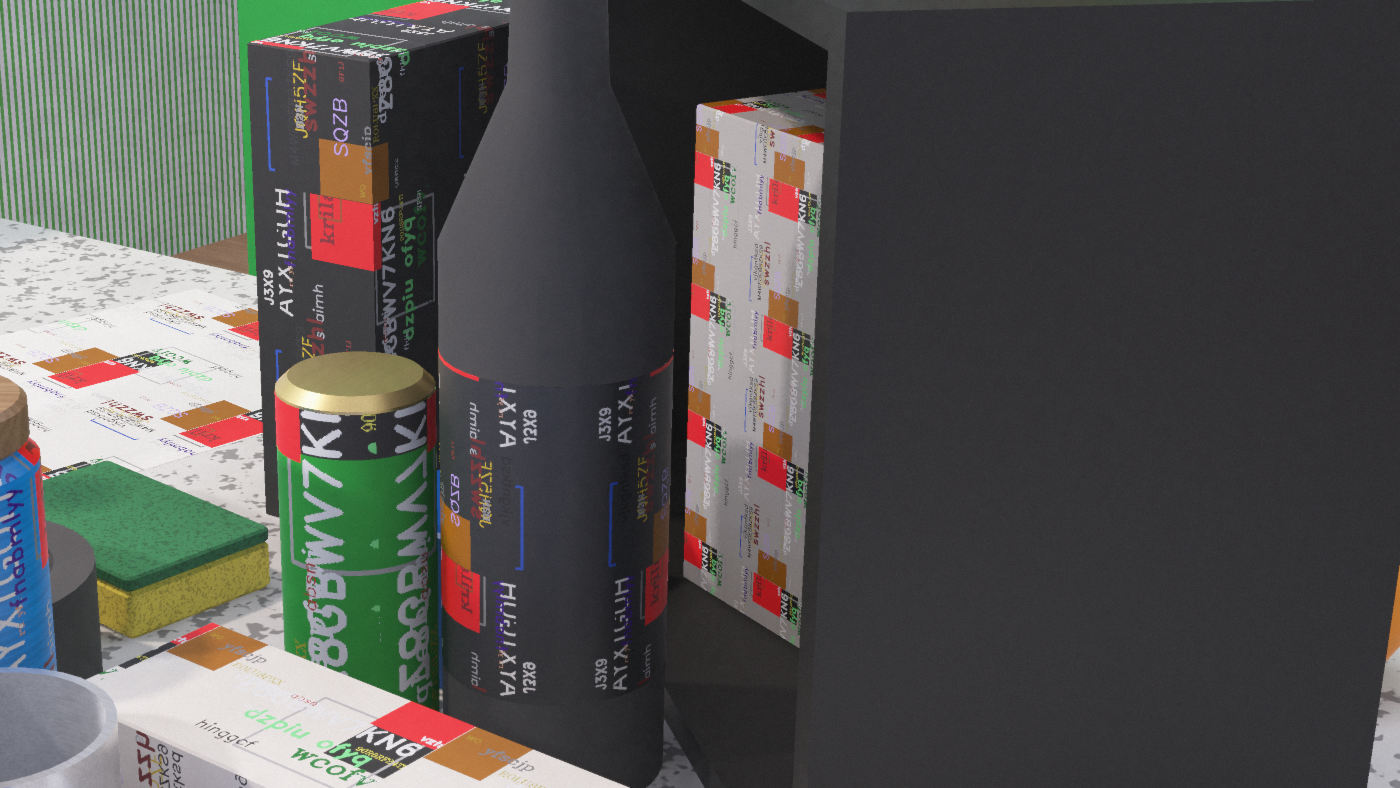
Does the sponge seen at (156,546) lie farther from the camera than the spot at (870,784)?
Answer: yep
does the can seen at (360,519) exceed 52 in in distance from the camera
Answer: nope
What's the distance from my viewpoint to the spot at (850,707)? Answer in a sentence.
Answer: The spot at (850,707) appears at a camera distance of 25.5 in.
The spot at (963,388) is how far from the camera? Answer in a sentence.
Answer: By my estimate, the spot at (963,388) is 24.5 in from the camera.
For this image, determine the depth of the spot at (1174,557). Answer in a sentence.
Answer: The photo places the spot at (1174,557) at a depth of 26.1 in.
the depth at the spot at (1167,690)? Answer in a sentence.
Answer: The distance from the camera to the spot at (1167,690) is 26.7 in.
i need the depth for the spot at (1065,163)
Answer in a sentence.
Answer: From where the picture was taken, the spot at (1065,163) is about 24.0 in away.
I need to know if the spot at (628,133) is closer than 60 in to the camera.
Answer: yep
